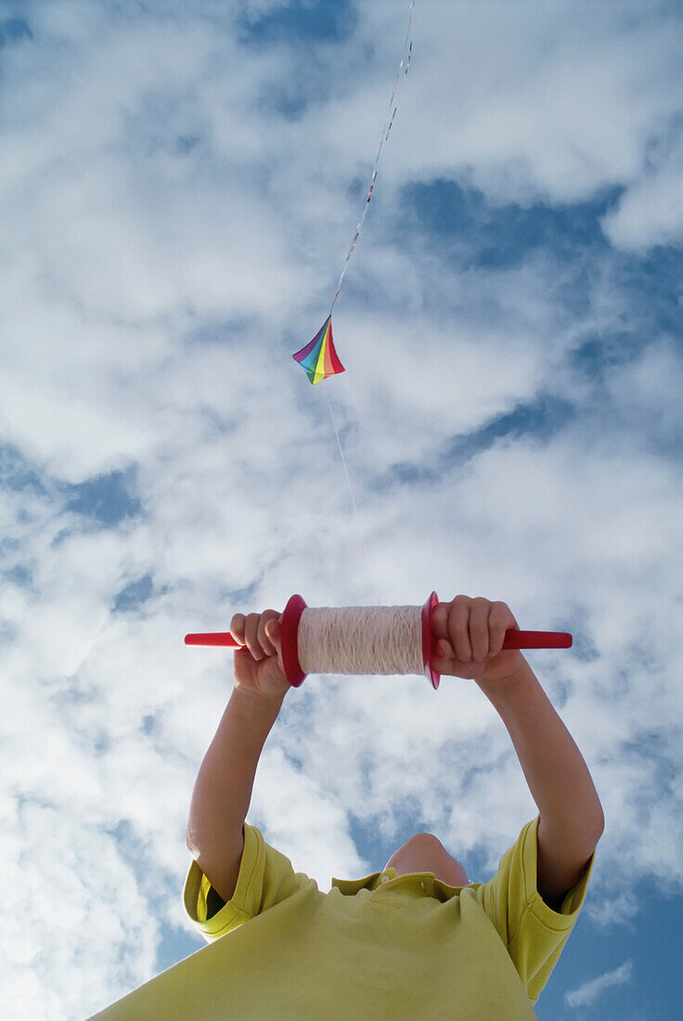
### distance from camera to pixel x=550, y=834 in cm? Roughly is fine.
65 cm

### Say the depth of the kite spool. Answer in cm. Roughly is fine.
64 cm

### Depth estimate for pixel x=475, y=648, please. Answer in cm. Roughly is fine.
60 cm

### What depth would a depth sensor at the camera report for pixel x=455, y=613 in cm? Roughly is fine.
62 cm

